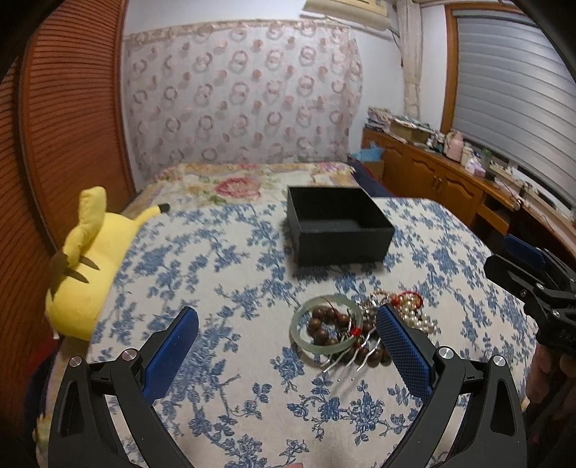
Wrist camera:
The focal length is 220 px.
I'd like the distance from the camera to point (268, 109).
Looks like 179.3 cm.
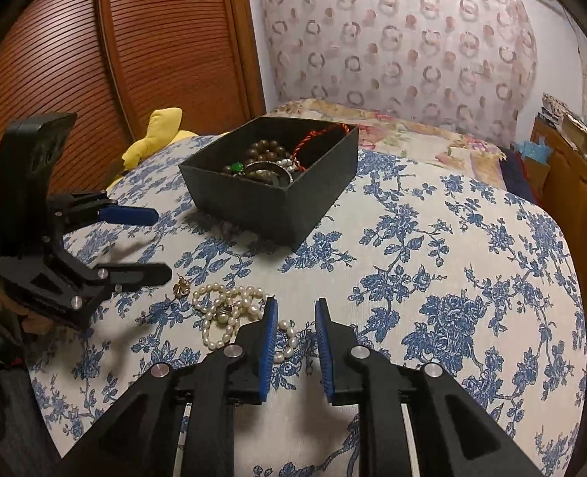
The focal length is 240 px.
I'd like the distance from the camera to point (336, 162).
Looks like 19.2 cm.
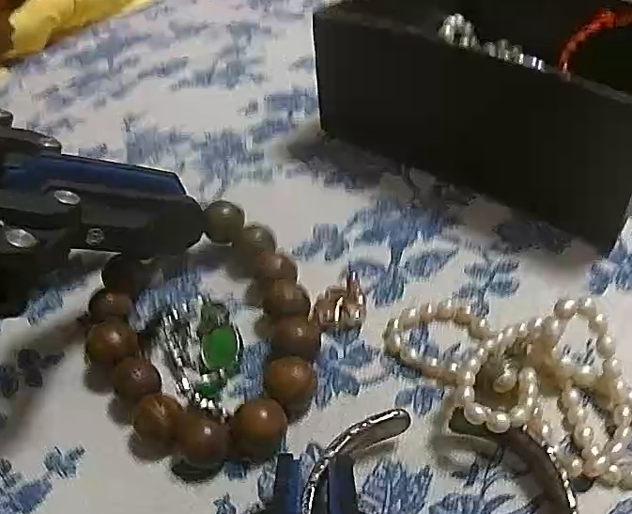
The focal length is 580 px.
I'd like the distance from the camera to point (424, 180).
Looks like 21.6 cm.
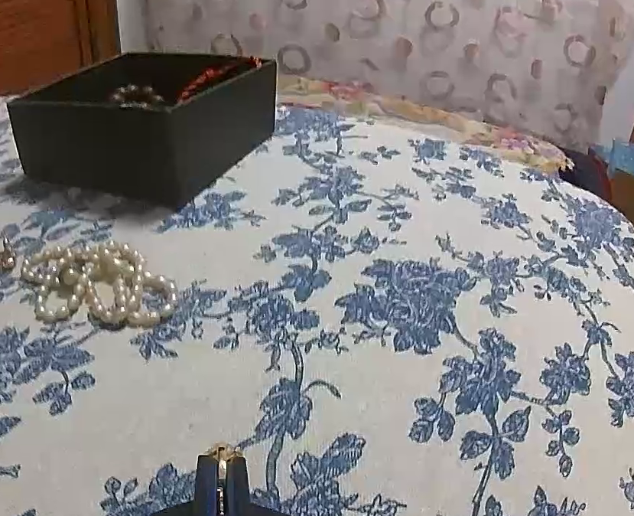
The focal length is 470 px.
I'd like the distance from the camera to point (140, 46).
Looks like 218.6 cm.
